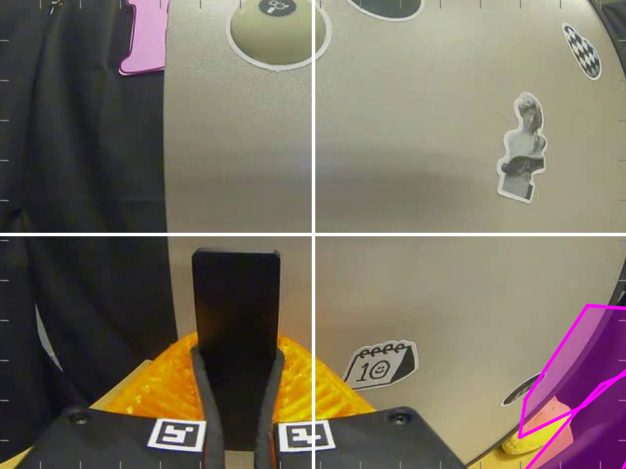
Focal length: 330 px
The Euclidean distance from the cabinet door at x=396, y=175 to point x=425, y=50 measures 7 centimetres.
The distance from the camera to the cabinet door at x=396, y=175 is 14 centimetres.
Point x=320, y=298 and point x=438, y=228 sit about 7 centimetres from each other.
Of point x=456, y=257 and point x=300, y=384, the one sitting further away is point x=456, y=257.
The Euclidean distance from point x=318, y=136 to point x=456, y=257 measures 10 centimetres.
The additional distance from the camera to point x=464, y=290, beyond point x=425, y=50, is 4 centimetres.
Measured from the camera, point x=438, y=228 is 15 centimetres away.
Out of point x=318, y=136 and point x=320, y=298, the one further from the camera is point x=320, y=298.
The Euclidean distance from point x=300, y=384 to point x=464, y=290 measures 10 centimetres.
